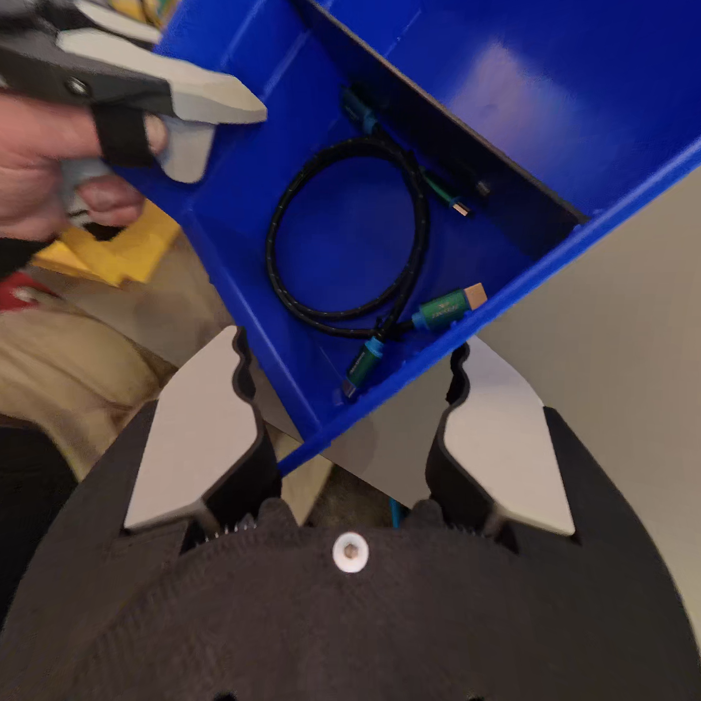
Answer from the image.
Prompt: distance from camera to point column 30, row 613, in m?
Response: 0.045

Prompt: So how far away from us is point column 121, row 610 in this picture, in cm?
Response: 4.3

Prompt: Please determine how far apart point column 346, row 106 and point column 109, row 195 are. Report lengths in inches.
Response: 6.4

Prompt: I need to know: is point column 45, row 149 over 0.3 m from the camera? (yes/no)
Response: No

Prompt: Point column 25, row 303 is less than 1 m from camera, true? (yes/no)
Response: Yes

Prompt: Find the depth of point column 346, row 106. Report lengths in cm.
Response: 19.7

